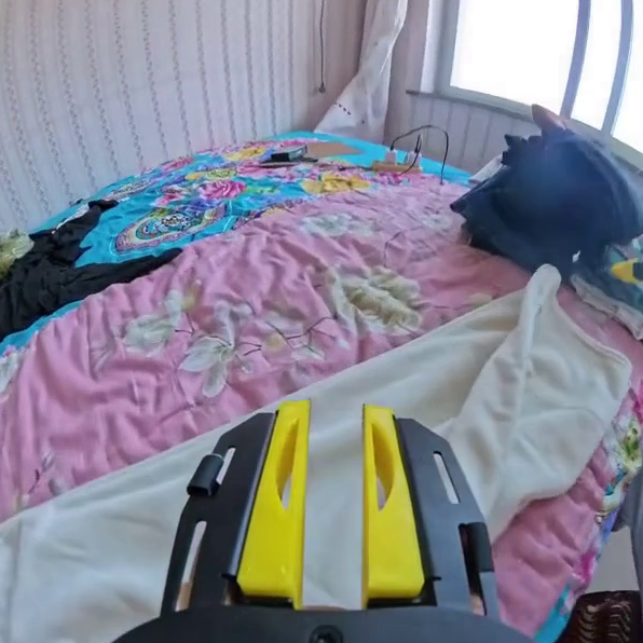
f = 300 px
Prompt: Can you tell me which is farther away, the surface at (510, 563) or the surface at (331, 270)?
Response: The surface at (331, 270) is the farther one.

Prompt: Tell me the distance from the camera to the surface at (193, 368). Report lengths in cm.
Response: Maybe 47.0 cm.

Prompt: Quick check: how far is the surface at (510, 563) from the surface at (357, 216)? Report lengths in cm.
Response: Straight line: 88.2 cm.

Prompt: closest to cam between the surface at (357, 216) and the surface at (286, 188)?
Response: That's the surface at (357, 216).

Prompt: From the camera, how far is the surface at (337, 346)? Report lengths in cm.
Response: 51.1 cm or so.

